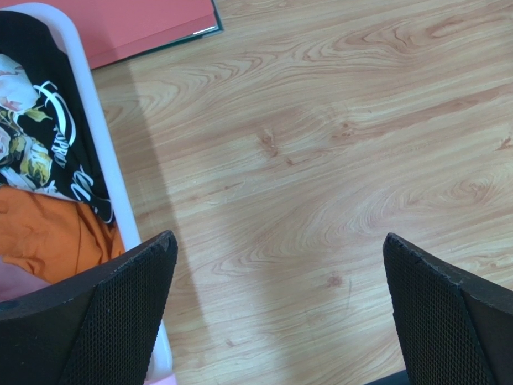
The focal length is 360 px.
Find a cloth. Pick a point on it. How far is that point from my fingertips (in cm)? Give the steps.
Where the fingertips would meet: pixel (278, 240), depth ≈ 14.9 cm
Cloth: pixel (28, 227), depth ≈ 29.3 cm
Ahead = object depth - fingertip depth = 29.3 - 14.9 = 14.4 cm
Right of the fingertips ≈ -20.7 cm
Down from the fingertips ≈ 0.8 cm
Straight-line distance = √(ahead² + right² + down²) = √(14.4² + (-20.7)² + 0.8²) = 25.2 cm
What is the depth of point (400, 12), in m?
0.435
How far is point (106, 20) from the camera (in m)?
0.375
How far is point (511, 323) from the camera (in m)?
0.066
